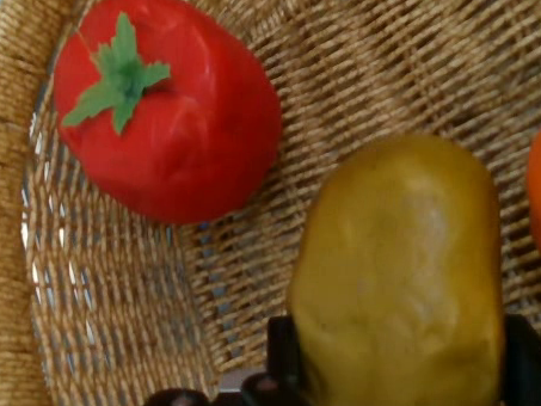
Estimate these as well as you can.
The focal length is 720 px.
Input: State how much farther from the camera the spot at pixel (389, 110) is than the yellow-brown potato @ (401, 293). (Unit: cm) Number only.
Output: 8.7
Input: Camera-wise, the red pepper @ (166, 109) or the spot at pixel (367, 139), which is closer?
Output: red pepper @ (166, 109)
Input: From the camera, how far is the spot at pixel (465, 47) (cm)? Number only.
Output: 23.9
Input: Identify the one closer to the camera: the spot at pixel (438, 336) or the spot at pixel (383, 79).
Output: spot at pixel (438, 336)
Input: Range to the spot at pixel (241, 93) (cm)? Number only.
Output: 22.6
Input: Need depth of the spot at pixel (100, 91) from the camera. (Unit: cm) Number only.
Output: 22.1
